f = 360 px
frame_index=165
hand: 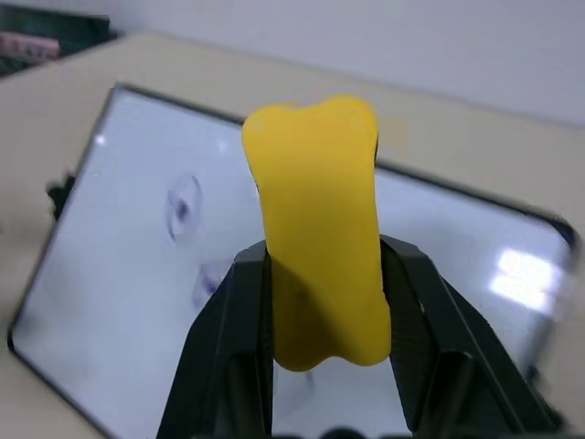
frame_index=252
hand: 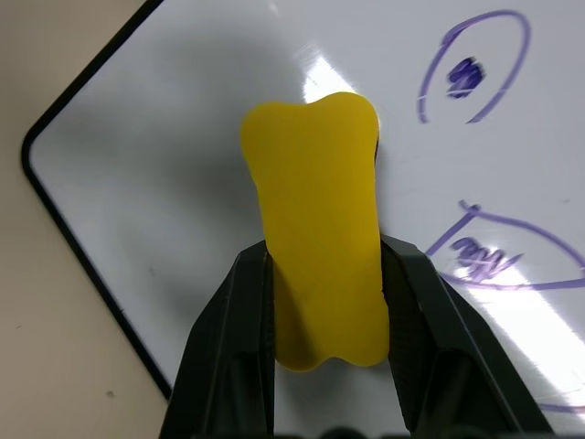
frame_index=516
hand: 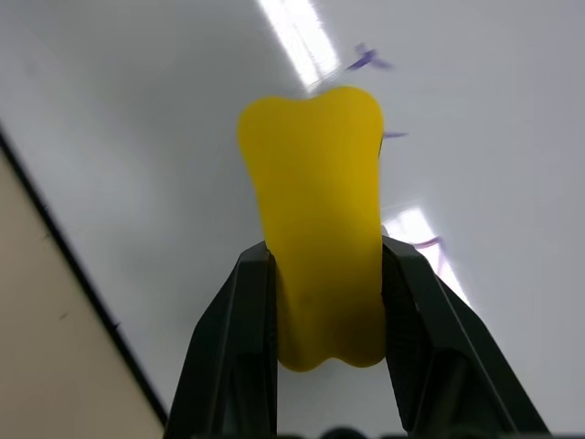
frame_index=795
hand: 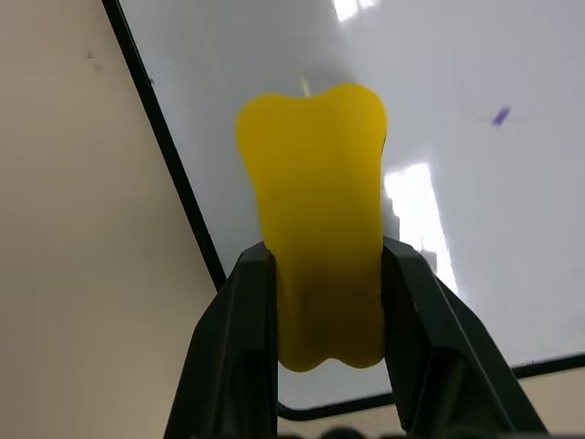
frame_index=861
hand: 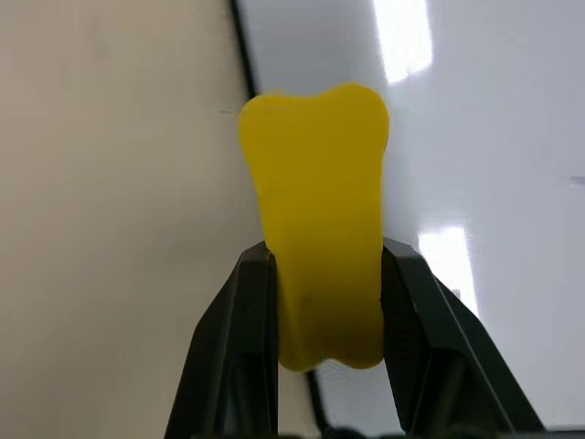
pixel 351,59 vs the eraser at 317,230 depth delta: 33 mm
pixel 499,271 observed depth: 114 mm
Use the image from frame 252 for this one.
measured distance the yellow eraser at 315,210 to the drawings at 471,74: 60 mm
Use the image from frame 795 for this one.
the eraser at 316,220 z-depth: 80 mm
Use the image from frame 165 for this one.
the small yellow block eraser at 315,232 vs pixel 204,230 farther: pixel 204,230
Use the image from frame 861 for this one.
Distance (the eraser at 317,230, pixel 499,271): 72 mm
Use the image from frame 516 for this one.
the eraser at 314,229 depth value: 79 mm
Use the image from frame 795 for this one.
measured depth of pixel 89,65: 98 mm
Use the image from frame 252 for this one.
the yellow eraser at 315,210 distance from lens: 84 mm
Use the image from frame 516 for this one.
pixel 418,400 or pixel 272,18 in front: pixel 418,400
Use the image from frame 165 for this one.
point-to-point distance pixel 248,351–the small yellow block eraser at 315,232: 32 mm
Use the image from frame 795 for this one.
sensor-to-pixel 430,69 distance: 93 mm
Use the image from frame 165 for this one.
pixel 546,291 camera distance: 142 mm
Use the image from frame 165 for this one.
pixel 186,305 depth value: 199 mm
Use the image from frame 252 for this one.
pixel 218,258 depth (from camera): 114 mm
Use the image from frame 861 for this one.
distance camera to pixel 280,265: 80 mm
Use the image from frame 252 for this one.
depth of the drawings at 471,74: 98 mm
